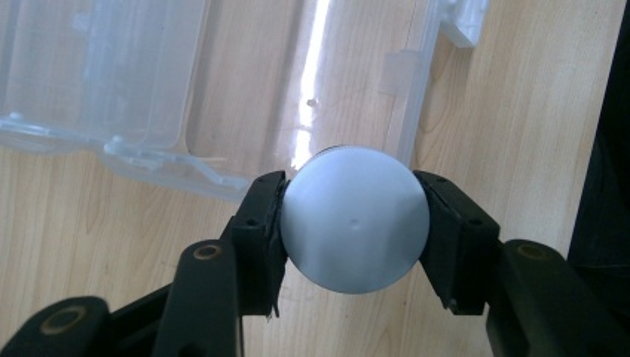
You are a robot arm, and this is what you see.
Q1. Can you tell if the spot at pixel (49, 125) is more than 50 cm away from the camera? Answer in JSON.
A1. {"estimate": false}

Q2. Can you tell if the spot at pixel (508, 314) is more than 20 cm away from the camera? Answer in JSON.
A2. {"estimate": false}

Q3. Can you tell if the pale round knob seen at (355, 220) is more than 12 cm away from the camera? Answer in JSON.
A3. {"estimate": false}

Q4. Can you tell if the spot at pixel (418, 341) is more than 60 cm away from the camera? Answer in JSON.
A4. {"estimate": false}

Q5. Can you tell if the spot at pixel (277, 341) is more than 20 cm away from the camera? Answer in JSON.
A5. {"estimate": true}

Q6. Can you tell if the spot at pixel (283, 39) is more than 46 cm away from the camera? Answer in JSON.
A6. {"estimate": false}

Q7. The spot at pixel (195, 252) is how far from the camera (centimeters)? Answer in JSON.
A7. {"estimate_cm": 6.9}

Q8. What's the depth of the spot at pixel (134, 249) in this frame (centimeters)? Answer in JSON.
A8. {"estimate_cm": 29.7}

